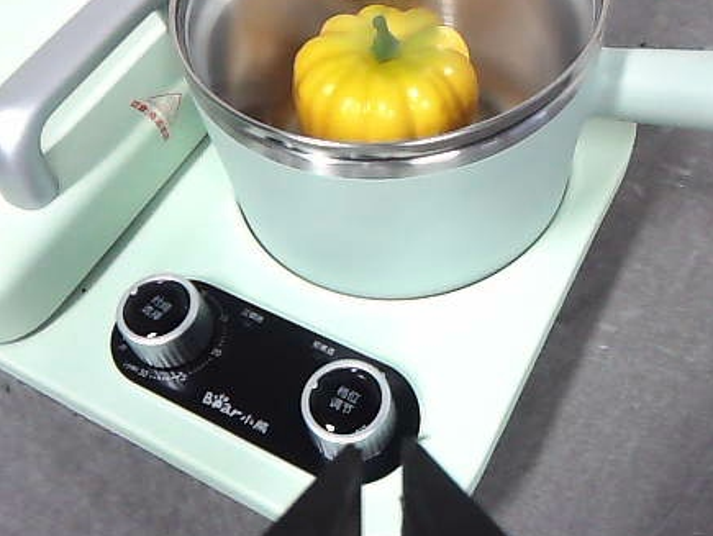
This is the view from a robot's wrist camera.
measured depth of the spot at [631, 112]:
28.1 cm
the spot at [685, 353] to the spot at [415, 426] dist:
14.5 cm
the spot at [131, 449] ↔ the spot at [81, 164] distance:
13.0 cm
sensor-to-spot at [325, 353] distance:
29.0 cm
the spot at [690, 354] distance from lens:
33.4 cm
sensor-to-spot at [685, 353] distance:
33.5 cm
